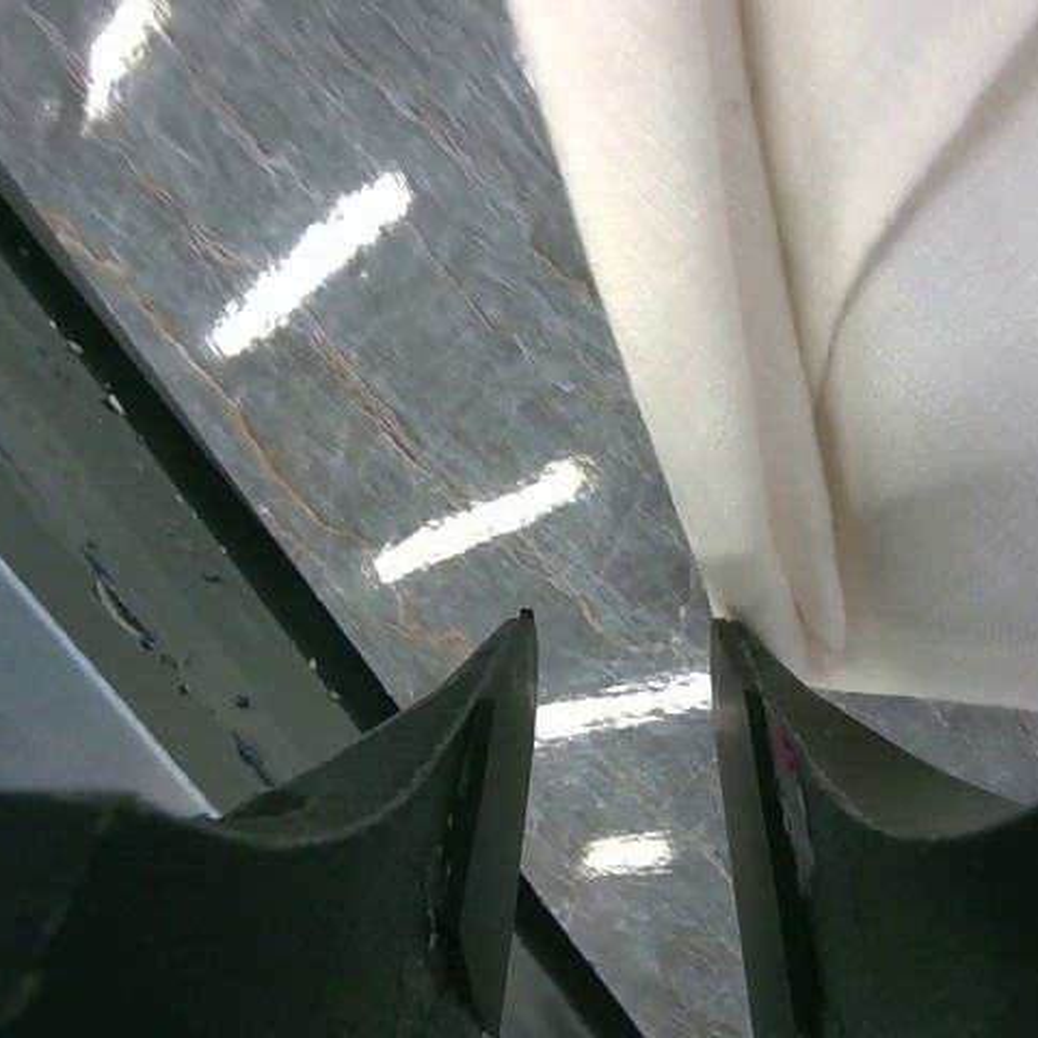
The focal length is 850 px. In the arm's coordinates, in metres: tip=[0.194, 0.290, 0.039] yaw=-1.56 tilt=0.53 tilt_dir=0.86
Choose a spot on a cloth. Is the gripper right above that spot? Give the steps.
Cloth: pixel (963, 275)
Where the gripper would land: (681, 558)
Error right in the image ≈ 0.045 m
Error up in the image ≈ 0.062 m
Image right, in the arm's axes = (cos(yaw), sin(yaw)) = (cos(-1.56), sin(-1.56)) = (0.011, -1.000)
Image up, in the arm's axes = (-sin(yaw), cos(yaw)) = (1.000, 0.011)
Move = error right · image right + error up · image up = 0.045 · (0.011, -1.000) + 0.062 · (1.000, 0.011) = (0.062, -0.044) m
Target = tip + move = (0.194, 0.290) + (0.062, -0.044) = (0.256, 0.246) m
Distance to move = √(0.062² + (-0.044)²) = 0.076 m
Lined up (within 0.02 m)? 0.076 ≥ 0.02, so no
